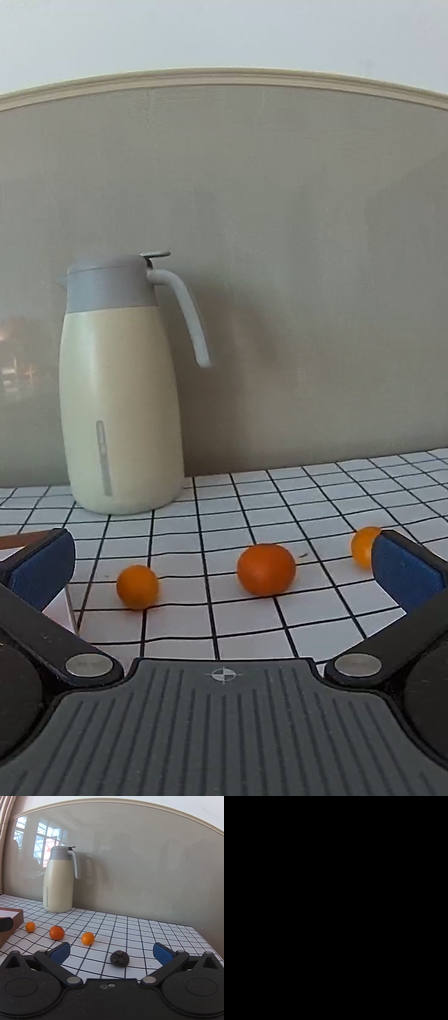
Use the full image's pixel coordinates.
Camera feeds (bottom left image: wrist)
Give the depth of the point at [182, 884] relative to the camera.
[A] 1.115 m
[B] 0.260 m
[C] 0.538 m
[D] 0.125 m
[C]
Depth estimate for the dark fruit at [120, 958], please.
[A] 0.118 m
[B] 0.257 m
[B]
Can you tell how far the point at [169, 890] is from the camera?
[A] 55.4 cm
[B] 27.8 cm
[A]
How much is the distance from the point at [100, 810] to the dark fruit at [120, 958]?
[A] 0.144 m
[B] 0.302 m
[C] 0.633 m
[C]
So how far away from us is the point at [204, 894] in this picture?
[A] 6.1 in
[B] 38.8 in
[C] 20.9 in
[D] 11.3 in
[C]
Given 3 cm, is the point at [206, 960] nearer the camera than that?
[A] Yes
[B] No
[B]
